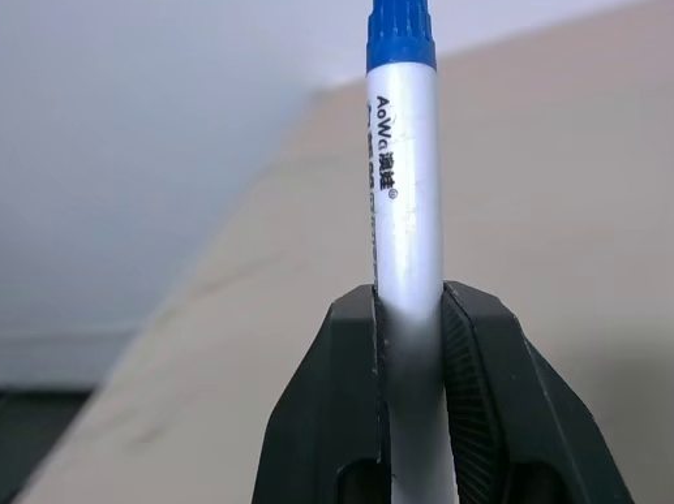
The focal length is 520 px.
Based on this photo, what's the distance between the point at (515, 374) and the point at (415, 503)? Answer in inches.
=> 1.5
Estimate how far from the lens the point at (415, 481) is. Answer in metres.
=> 0.089
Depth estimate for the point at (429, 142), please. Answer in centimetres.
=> 9.1
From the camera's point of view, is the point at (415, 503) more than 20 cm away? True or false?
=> False.
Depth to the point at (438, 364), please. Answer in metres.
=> 0.089
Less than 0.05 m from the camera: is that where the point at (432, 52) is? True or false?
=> False.
